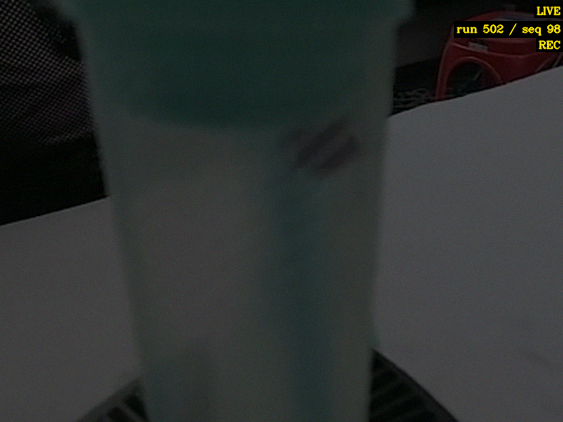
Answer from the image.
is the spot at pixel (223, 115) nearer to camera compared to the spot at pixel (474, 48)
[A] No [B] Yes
B

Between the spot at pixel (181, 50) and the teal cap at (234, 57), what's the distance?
0.3 in

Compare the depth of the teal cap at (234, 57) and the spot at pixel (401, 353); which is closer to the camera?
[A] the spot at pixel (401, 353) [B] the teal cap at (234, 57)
B

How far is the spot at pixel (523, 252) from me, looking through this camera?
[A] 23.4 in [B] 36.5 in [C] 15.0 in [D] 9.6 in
C

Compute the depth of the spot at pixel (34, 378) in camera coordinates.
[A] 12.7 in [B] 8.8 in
A

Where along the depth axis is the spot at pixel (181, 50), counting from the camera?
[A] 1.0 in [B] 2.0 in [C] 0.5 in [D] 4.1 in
D

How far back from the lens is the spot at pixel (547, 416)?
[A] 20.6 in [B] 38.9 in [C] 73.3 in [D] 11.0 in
D

